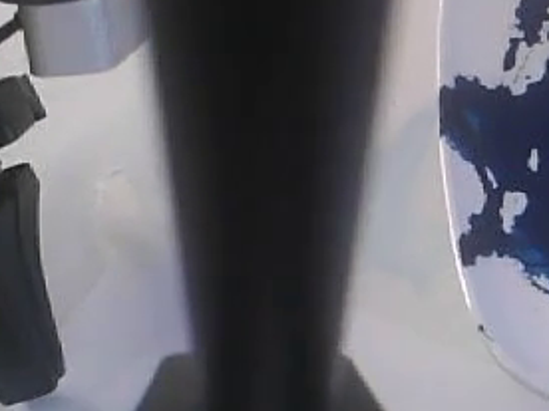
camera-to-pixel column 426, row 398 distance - 328mm
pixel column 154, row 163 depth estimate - 409mm
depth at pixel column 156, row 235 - 386mm
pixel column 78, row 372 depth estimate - 355mm
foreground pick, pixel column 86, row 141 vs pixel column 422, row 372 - pixel column 422, row 372
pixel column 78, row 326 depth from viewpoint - 367mm
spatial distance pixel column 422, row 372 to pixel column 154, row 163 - 145mm
